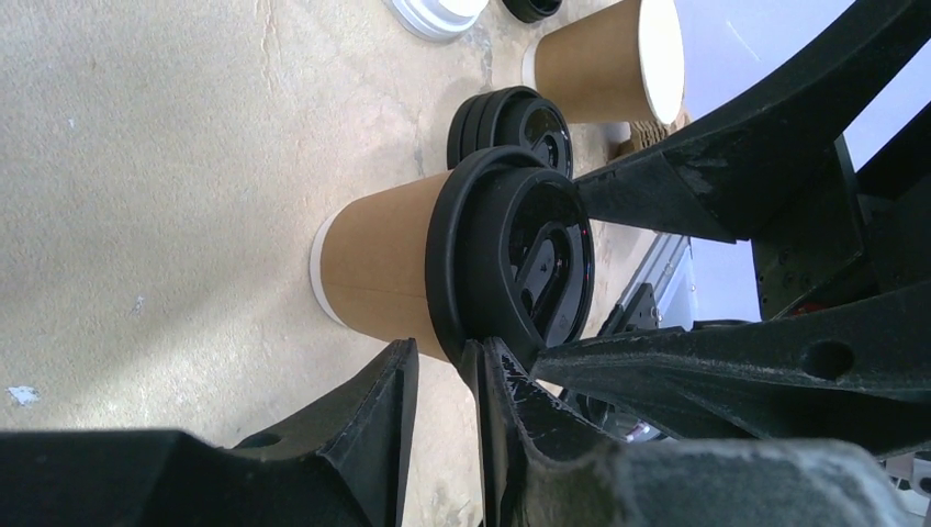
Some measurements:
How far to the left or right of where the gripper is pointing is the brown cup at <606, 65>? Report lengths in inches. Right 3.6 in.
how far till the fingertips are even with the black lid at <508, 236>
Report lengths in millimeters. 24 mm.
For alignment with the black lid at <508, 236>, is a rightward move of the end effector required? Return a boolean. True
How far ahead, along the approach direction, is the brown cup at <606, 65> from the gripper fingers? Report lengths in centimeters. 21.2 cm.
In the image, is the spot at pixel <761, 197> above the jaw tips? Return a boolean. True.
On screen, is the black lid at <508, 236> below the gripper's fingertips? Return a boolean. False.
